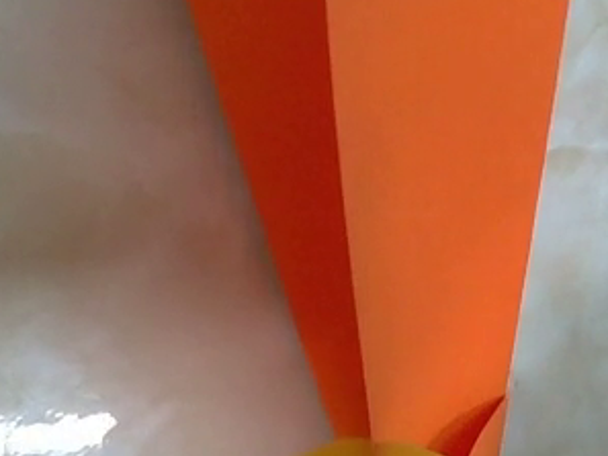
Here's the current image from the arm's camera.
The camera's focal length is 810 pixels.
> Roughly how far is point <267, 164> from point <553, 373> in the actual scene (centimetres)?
It comes to 10.2 centimetres.
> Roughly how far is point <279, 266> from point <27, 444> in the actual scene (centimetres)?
It comes to 4.6 centimetres.
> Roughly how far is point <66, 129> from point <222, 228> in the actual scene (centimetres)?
It comes to 3.0 centimetres.
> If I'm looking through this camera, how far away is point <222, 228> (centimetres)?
Depth: 13.1 centimetres.
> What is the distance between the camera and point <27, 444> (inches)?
Maybe 4.8 inches.
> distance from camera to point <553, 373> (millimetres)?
That's 192 millimetres.
